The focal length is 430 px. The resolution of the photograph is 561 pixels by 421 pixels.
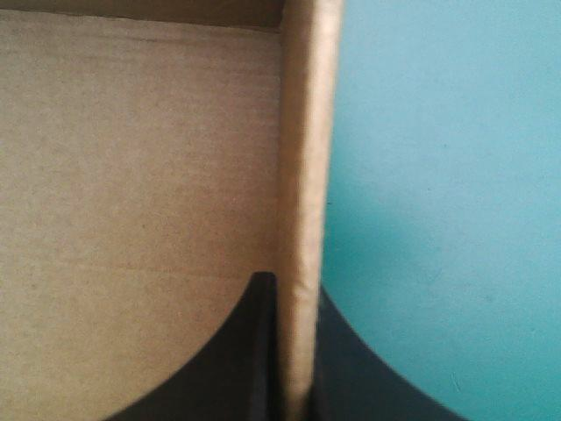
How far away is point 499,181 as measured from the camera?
157 millimetres

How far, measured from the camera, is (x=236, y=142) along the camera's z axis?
0.489 feet

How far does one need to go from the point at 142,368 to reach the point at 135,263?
0.042 m

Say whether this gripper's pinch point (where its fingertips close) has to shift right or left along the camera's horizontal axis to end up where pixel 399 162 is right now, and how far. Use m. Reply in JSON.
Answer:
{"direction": "right", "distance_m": 0.042}

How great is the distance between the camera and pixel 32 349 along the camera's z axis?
166 millimetres

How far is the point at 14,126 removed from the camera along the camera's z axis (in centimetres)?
15.3

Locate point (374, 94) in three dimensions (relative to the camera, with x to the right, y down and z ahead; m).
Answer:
(0.034, -0.034, 0.156)

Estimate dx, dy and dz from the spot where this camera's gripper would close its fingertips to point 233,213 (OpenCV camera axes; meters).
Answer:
(-0.018, -0.024, 0.031)

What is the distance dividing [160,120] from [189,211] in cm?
3.3

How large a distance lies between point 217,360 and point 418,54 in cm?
12.4

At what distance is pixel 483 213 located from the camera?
159 mm

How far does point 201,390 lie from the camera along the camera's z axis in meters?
0.066

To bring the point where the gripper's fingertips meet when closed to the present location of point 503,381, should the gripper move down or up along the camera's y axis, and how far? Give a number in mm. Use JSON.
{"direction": "down", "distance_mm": 41}

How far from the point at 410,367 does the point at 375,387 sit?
4.42 inches

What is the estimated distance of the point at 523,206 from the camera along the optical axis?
15.8 centimetres

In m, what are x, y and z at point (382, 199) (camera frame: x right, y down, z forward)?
(0.038, 0.003, 0.161)

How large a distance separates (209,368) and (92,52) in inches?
4.59

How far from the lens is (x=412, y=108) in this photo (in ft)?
0.511

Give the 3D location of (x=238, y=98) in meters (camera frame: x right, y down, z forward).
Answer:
(-0.014, -0.031, 0.147)

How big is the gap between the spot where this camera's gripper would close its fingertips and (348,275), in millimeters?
50

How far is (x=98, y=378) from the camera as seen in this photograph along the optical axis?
167 millimetres
